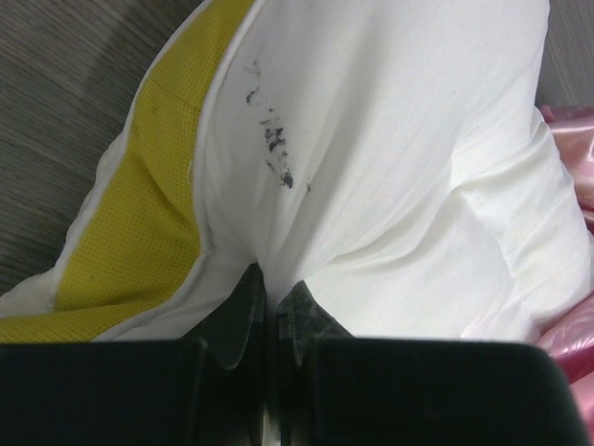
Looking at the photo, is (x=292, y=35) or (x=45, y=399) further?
(x=292, y=35)

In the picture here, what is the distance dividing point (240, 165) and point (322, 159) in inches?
1.15

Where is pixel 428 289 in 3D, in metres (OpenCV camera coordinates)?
(0.069, 0.035, 0.221)

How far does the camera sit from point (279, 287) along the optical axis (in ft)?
0.38

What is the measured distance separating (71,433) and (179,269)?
0.14 m

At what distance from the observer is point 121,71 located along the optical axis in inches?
6.93

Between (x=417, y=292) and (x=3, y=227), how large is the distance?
19.5cm

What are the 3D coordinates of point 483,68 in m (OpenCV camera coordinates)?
(0.086, -0.072, 0.196)

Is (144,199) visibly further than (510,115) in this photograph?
No

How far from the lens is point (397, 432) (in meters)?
0.03

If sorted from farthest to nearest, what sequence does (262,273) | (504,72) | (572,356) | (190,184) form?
(572,356)
(504,72)
(190,184)
(262,273)

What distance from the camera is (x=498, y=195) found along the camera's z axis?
0.24 metres

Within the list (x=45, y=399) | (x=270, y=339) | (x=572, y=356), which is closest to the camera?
(x=45, y=399)

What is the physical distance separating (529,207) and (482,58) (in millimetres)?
112

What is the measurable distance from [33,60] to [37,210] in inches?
2.43

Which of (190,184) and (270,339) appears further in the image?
(190,184)

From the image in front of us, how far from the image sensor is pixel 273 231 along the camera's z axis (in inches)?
5.46

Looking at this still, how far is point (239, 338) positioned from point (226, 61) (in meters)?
0.10

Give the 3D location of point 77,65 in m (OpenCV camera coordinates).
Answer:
(-0.091, -0.065, 0.166)

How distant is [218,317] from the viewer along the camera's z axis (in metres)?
0.09

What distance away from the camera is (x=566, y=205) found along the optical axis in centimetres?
28.3

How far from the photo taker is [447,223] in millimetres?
224

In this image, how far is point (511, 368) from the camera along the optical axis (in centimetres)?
3.3
